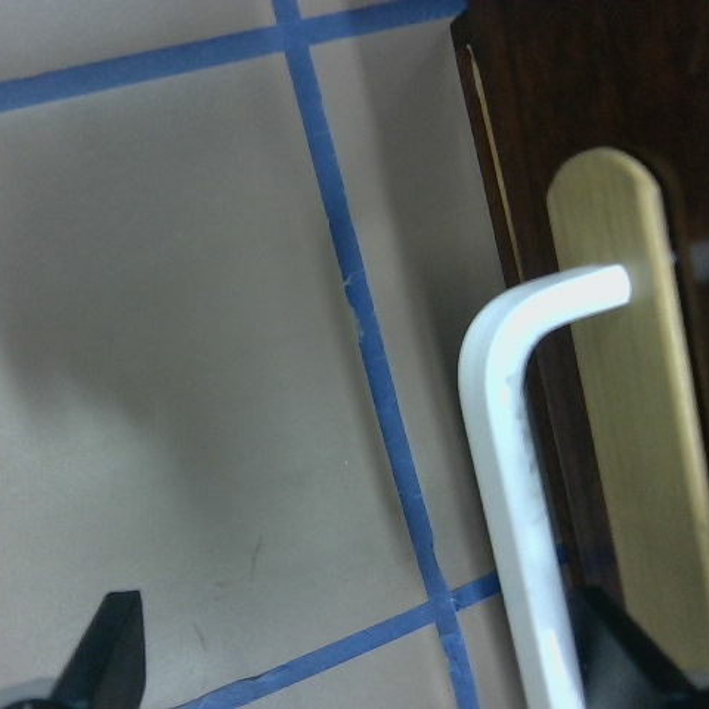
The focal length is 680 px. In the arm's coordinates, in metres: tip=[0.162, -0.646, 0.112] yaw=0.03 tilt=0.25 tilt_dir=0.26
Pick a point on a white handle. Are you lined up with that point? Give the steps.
White handle: at (514, 486)
Spot straight below the gripper: (258, 488)
Gap right in the picture: about 0.056 m
Gap up in the picture: about 0.019 m
Picture right, in the arm's axes = (cos(yaw), sin(yaw)) = (cos(0.03), sin(0.03)) = (1.000, 0.030)
Picture up, in the arm's axes = (-sin(yaw), cos(yaw)) = (-0.030, 1.000)
Move = gap right * picture right + gap up * picture up = 0.056 * (1.000, 0.030) + 0.019 * (-0.030, 1.000) = (0.055, 0.021) m
New position = tip + move = (0.162, -0.646) + (0.055, 0.021) = (0.217, -0.625) m
Length of the move = sqrt(0.055^2 + 0.021^2) = 0.059 m
Lined up (within 0.02 m)? 0.059 >= 0.02, so no
